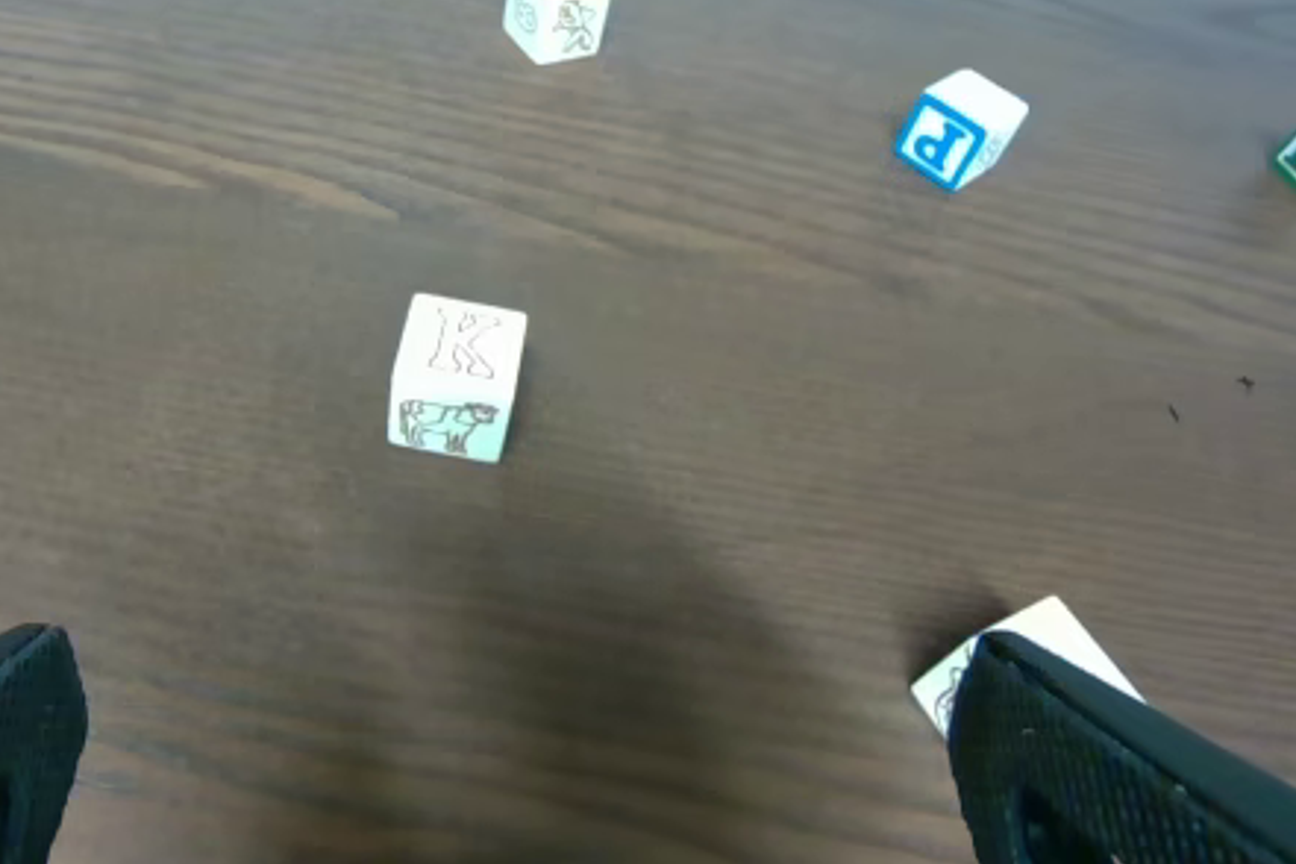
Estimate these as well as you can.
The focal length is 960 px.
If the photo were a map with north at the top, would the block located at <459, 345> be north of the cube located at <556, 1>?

no

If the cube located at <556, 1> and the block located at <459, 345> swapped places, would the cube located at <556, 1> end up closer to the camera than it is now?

yes

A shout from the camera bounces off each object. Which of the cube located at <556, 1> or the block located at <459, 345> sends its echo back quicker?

the block

